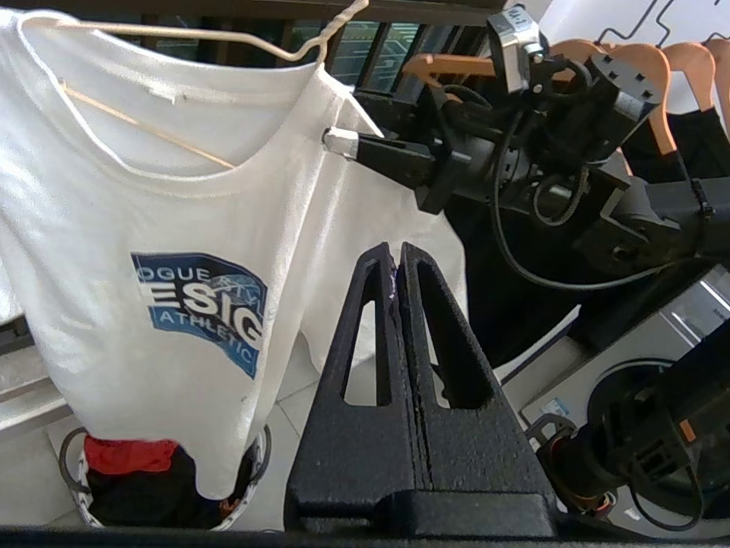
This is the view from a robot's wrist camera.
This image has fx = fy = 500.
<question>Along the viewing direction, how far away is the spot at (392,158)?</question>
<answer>35.7 cm</answer>
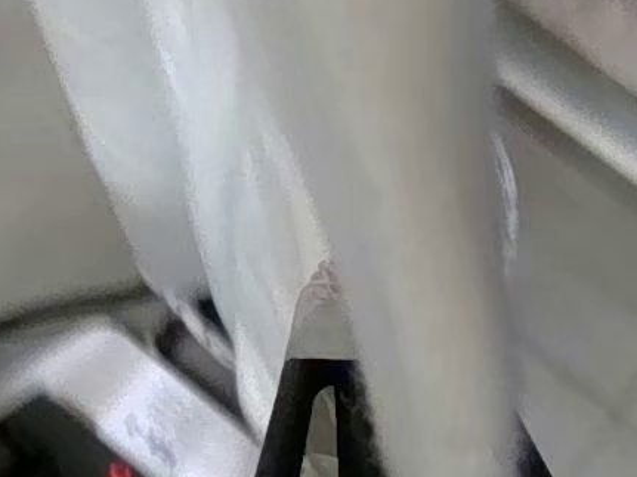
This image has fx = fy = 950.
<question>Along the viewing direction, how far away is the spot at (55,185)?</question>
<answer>135.1 cm</answer>
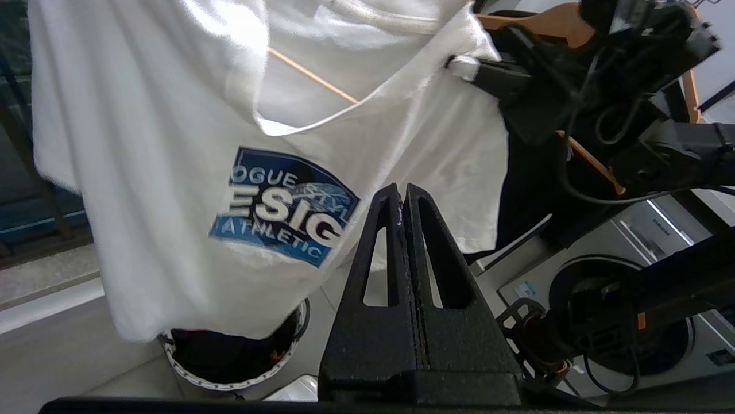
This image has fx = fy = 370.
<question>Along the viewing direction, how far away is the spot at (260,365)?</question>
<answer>108.5 cm</answer>
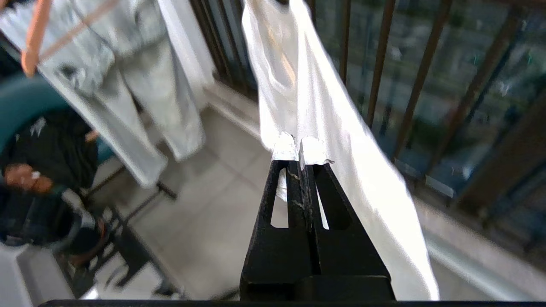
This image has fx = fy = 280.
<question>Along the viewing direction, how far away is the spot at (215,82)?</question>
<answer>187.6 cm</answer>
